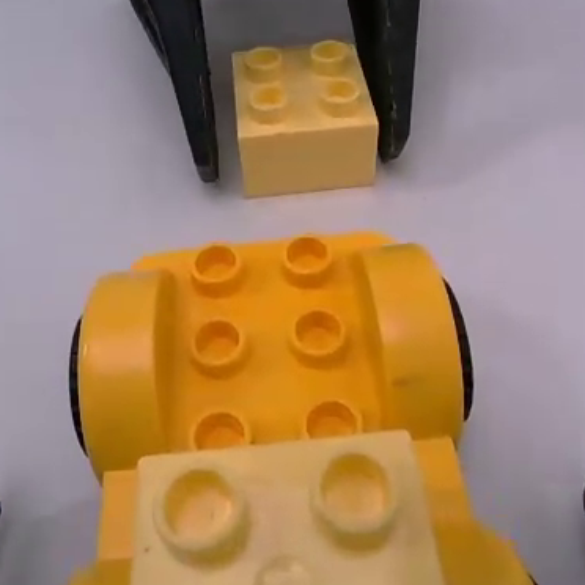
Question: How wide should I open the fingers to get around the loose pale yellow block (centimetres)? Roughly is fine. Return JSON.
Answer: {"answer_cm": 3}

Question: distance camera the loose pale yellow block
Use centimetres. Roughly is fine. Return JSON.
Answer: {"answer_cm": 15}

